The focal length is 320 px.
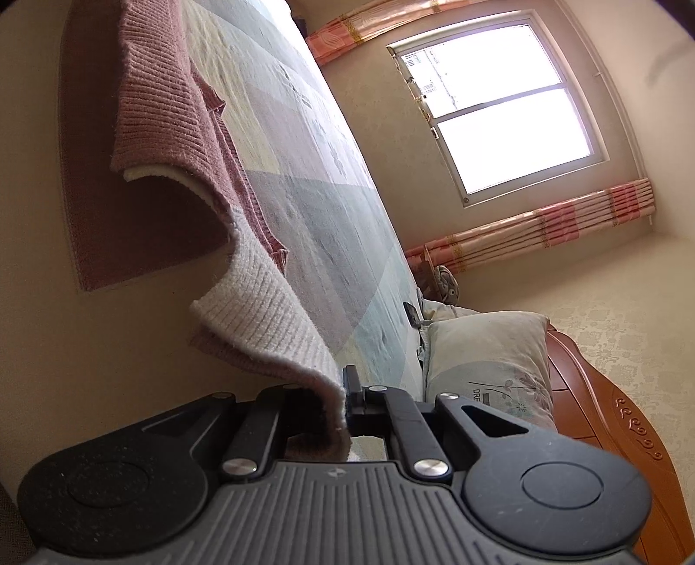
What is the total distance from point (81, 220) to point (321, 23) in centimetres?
275.4

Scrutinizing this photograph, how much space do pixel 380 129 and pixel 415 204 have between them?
0.627 meters

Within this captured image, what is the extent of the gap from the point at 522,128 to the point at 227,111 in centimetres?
253.2

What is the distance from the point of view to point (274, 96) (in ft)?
1.634

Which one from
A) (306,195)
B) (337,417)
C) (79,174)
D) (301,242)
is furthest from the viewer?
(306,195)

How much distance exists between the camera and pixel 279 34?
2.327 feet

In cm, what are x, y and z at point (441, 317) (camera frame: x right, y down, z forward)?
(44.5, 7.9, 132.6)

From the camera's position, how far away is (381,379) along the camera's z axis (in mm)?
521

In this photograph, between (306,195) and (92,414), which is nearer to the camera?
(92,414)

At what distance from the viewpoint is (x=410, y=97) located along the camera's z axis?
2039 millimetres

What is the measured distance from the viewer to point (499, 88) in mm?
1917

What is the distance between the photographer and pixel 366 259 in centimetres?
68.8

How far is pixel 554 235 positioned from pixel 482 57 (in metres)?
1.526

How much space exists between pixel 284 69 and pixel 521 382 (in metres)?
0.920

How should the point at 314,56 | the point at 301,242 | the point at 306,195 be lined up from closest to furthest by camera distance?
1. the point at 301,242
2. the point at 306,195
3. the point at 314,56

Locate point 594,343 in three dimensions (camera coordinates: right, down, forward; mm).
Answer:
(1202, 210, 1151)

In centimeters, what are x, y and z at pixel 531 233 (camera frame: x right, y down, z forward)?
(138.7, -46.5, 198.3)

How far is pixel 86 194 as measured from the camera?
136 mm

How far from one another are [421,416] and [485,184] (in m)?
2.551

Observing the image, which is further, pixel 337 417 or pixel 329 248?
pixel 329 248

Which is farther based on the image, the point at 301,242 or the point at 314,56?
the point at 314,56

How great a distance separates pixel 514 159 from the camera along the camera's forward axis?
2066 millimetres

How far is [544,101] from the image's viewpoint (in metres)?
1.834
